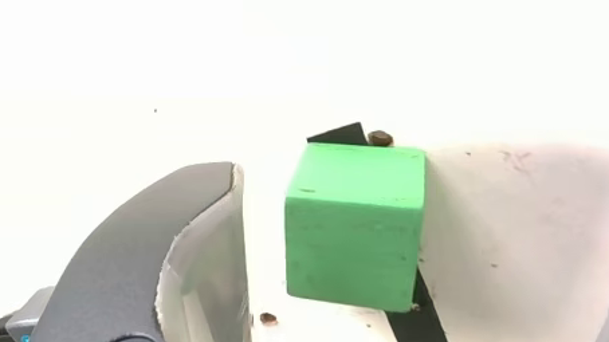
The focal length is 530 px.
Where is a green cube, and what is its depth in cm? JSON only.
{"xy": [356, 224], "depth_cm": 15.6}
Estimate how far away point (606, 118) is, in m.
0.15
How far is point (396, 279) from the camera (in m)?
0.16
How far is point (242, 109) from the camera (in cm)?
19.0
